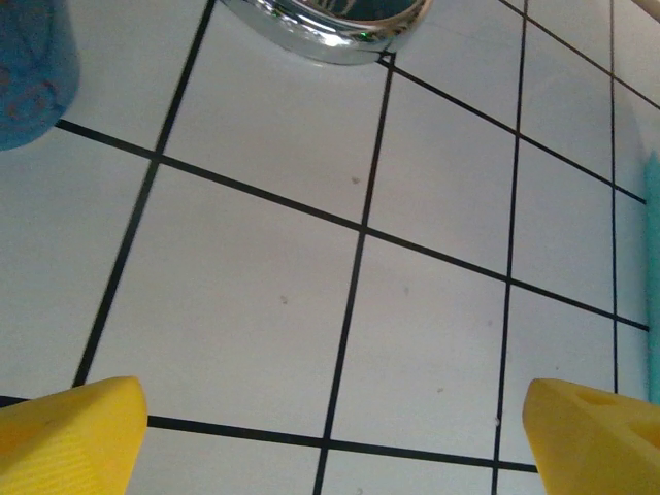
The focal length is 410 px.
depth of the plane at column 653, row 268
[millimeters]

~302 millimeters

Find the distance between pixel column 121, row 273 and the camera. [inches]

~6.1 inches

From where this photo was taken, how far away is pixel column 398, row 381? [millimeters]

~196 millimeters

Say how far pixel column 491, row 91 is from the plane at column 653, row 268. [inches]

~7.2 inches

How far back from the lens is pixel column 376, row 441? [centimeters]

~18.6 centimeters

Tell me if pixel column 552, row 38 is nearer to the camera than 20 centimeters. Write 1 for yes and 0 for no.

0

